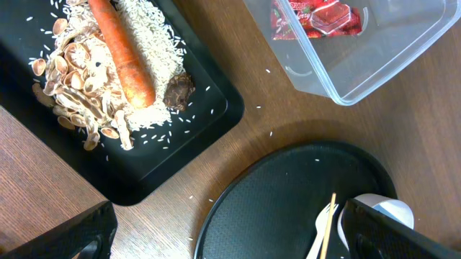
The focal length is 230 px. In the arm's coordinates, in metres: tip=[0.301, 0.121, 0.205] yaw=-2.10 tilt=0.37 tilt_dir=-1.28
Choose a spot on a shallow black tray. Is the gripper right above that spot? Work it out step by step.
Shallow black tray: at (209, 101)
Going straight down, the gripper lands at: (187, 126)
Error right in the image ≈ 0.027 m
Error up in the image ≈ 0.032 m
Image right, in the arm's axes = (cos(yaw), sin(yaw)) = (cos(-2.10), sin(-2.10)) = (-0.505, -0.863)
Image up, in the arm's axes = (-sin(yaw), cos(yaw)) = (0.863, -0.505)
Move = error right × image right + error up × image up = 0.027 × (-0.505, -0.863) + 0.032 × (0.863, -0.505) = (0.014, -0.039) m
Target = tip + move = (0.301, 0.121) + (0.014, -0.039) = (0.315, 0.082) m
Length of the move = √(0.014² + (-0.039)²) = 0.041 m
Lined up (within 0.02 m)? 0.041 ≥ 0.02, so no
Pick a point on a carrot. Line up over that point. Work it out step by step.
Carrot: at (127, 61)
Going straight down, the gripper lands at: (187, 126)
Error right in the image ≈ -0.062 m
Error up in the image ≈ 0.075 m
Image right, in the arm's axes = (cos(yaw), sin(yaw)) = (cos(-2.10), sin(-2.10)) = (-0.505, -0.863)
Image up, in the arm's axes = (-sin(yaw), cos(yaw)) = (0.863, -0.505)
Move = error right × image right + error up × image up = -0.062 × (-0.505, -0.863) + 0.075 × (0.863, -0.505) = (0.096, 0.016) m
Target = tip + move = (0.301, 0.121) + (0.096, 0.016) = (0.397, 0.137) m
Length of the move = √(0.096² + 0.016²) = 0.097 m
Lined up to begin with (within 0.02 m)? 0.097 ≥ 0.02, so no
